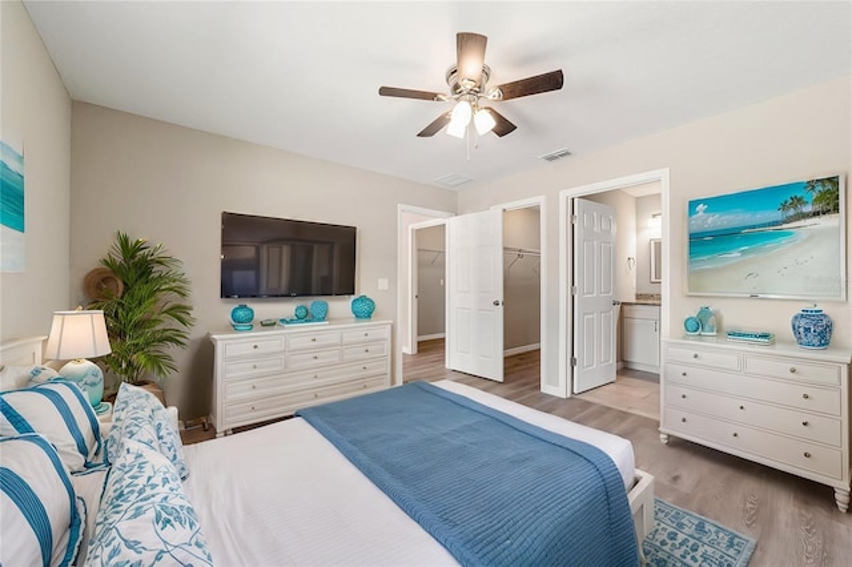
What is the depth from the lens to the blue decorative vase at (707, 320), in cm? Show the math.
Edges: (703, 306), (710, 335)
True size across the view ≈ 23.1 cm
Size in pixels = sqrt((710 - 703)^2 + (335 - 306)^2) = 30 px
Focal length ≈ 360 px
Depth = focal length * true size / size in pixels = 360 * 23.1 / 30 = 277.2 cm
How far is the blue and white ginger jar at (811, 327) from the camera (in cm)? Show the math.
Edges: (813, 306), (813, 349)
True size across the view ≈ 26.3 cm
Size in pixels = 349 - 306 = 43 px
Depth = focal length * true size / size in pixels = 360 * 26.3 / 43 = 220.2 cm
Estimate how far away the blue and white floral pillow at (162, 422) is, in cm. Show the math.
Edges: (105, 452), (189, 471)
True size across the view ≈ 29.3 cm
Size in pixels = sqrt((189 - 105)^2 + (471 - 452)^2) = 86 px
Depth = focal length * true size / size in pixels = 360 * 29.3 / 86 = 122.7 cm
